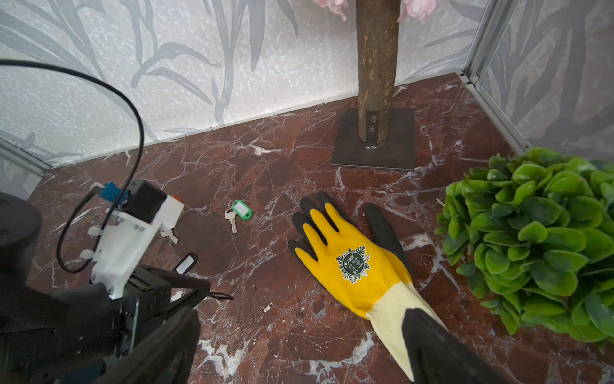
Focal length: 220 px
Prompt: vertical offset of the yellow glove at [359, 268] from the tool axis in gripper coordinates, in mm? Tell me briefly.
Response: It's 120mm down.

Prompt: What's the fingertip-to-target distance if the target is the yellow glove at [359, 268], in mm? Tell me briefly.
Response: The yellow glove at [359, 268] sits 207mm from the gripper's fingertips.

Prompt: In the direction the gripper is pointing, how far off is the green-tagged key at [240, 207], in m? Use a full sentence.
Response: The gripper's remaining advance to be level with the green-tagged key at [240, 207] is 0.290m.

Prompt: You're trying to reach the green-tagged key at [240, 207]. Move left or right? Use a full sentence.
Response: In the photo, the green-tagged key at [240, 207] is found to the left of the gripper.

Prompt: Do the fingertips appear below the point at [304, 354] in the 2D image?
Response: No.

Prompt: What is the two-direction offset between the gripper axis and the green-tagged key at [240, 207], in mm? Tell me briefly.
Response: Move 116mm left and 115mm down.

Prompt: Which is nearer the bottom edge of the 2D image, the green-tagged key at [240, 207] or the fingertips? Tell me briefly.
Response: The fingertips are nearer the bottom of the 2D image than the green-tagged key at [240, 207].

